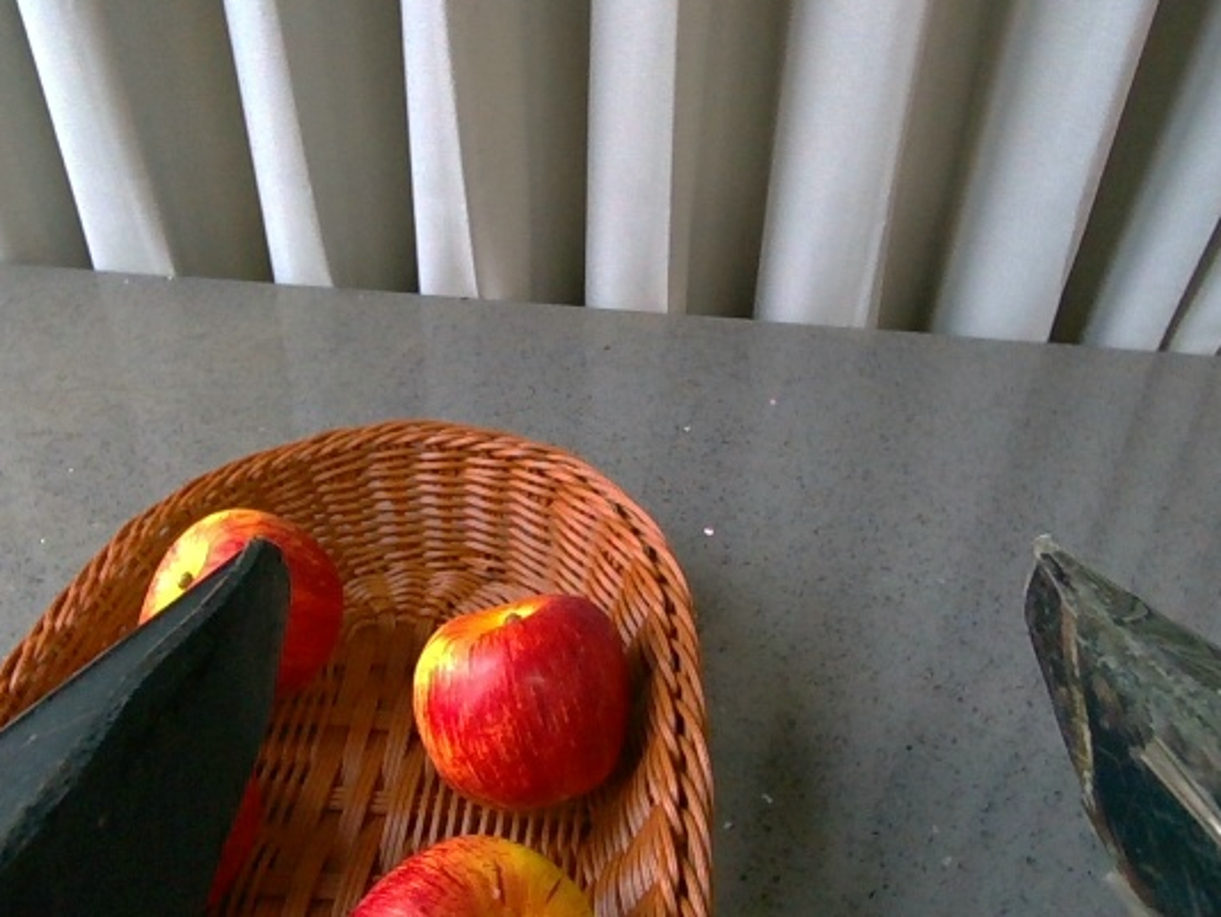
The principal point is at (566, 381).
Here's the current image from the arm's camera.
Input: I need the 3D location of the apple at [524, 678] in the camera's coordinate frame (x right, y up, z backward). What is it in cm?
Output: (-1.3, -9.3, -28.5)
